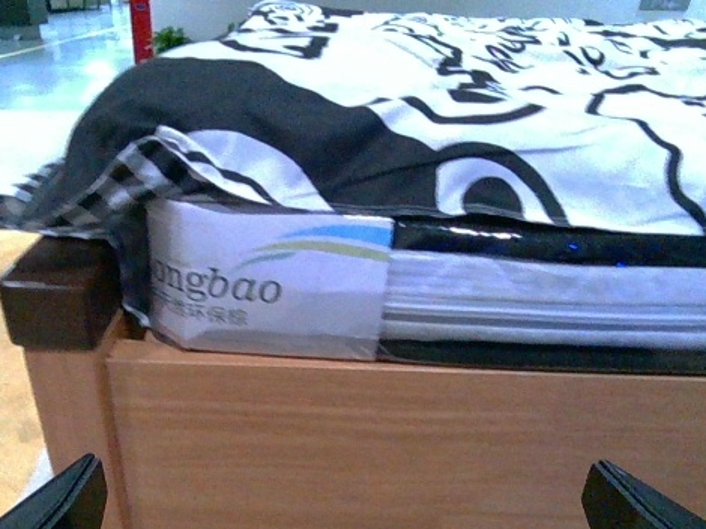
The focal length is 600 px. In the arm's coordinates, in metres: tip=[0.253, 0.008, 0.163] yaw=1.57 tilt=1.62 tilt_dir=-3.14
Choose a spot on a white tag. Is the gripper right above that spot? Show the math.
White tag: pixel (266, 283)
Going straight down, the gripper lands: below the image
Offset right in the image ≈ -0.019 m
Offset up in the image ≈ 0.209 m
Image right, in the arm's axes = (cos(yaw), sin(yaw)) = (cos(1.57), sin(1.57)) = (0.001, 1.000)
Image up, in the arm's axes = (-sin(yaw), cos(yaw)) = (-1.000, 0.001)
Move = offset right × image right + offset up × image up = -0.019 × (0.001, 1.000) + 0.209 × (-1.000, 0.001) = (-0.209, -0.019) m
Target = tip + move = (0.253, 0.008) + (-0.209, -0.019) = (0.044, -0.011) m
Distance to move = √((-0.209)² + (-0.019)²) = 0.210 m
Lined up (within 0.02 m)? 0.210 ≥ 0.02, so no
